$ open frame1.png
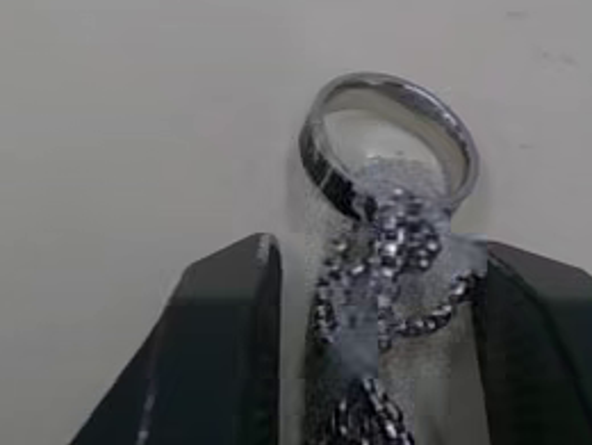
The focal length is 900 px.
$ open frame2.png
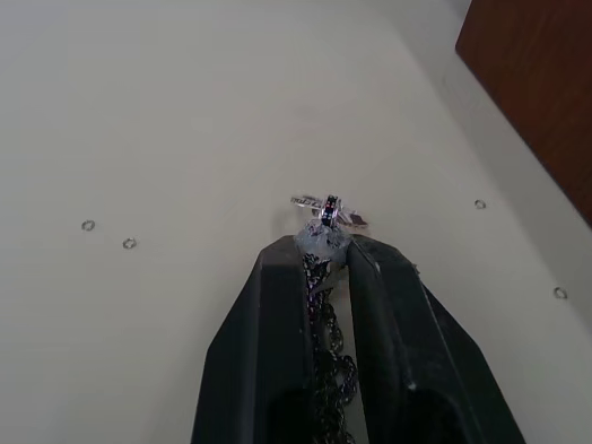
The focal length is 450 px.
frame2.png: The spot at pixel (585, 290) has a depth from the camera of 11.2 centimetres.
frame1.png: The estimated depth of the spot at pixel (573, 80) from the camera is 11.9 centimetres.
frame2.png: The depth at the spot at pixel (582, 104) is 12.3 centimetres.
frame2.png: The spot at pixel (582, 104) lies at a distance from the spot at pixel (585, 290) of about 5.1 centimetres.
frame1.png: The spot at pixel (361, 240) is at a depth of 9.9 centimetres.
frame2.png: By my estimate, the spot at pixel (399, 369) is 6.2 centimetres from the camera.
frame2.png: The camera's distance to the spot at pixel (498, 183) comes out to 13.5 centimetres.
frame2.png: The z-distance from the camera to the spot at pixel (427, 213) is 12.5 centimetres.
